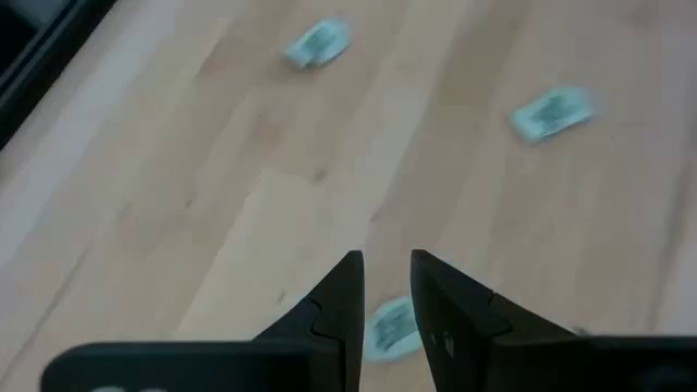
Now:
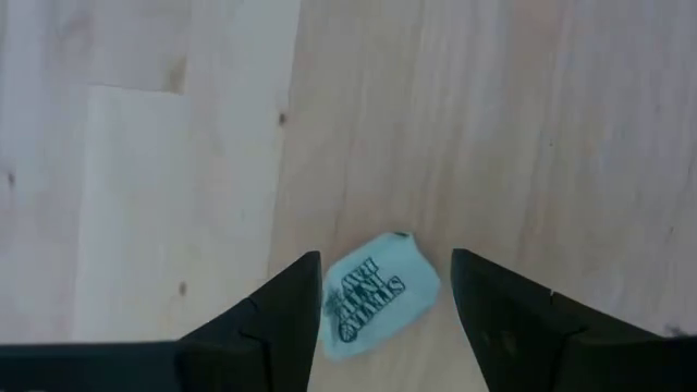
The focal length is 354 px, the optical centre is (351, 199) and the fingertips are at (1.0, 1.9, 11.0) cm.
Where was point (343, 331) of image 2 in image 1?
[383, 343]
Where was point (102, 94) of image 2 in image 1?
[271, 173]
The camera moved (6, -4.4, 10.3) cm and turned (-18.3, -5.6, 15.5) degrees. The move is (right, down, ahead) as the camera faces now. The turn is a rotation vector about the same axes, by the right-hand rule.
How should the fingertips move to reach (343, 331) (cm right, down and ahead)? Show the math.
In image 1: (383, 343)
Lens distortion: small
Without the rotation = (383, 343) rotated by (18.3, 5.6, -15.5) degrees = (436, 208)
Parallax in y = 208 - 331 = -123 px
Pixels from centre = 208 - 199 = 9 px
Depth = (focal length * move down - pixels from centre * move ahead) / parallax = (354 * (-4.4) - 9 * 10.3) / (-123) = (-1557.6 - 92.7) / (-123) = -1650.3 / (-123) = 13.4 cm
Right of the camera = (x - centre x) * depth / focal length = (343 - 351) * 13.4 / 354 = -0.3 cm
Down from the camera = (y - centre y) * depth / focal length = (331 - 199) * 13.4 / 354 = 5.0 cm
Offset = (right, down, depth) - fingertips = (-0.3, 5.0, 13.4) - (1.0, 1.9, 11.0) = (-1.3, 3.1, 2.4) cm
Would the fingertips close on that exact spot? no
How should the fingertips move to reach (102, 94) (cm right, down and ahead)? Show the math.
In image 1: (271, 173)
Lens distortion: small
Without the rotation = (271, 173) rotated by (18.3, 5.6, -15.5) degrees = (282, 75)
Parallax in x = 282 - 102 = 180 px
Pixels from centre = 282 - 351 = -69 px
Depth = (focal length * move right - pixels from centre * move ahead) / parallax = (354 * 6 - (-69) * 10.3) / 180 = (2124 - (-710.7)) / 180 = 2834.7 / 180 = 15.7 cm
Right of the camera ~ -11.2 cm
Down from the camera ~ -4.8 cm
Offset = (right, down, depth) - fingertips = (-11.2, -4.8, 15.7) - (1.0, 1.9, 11.0) = (-12.2, -6.7, 4.7) cm
Would the fingertips close on that exact spot? no
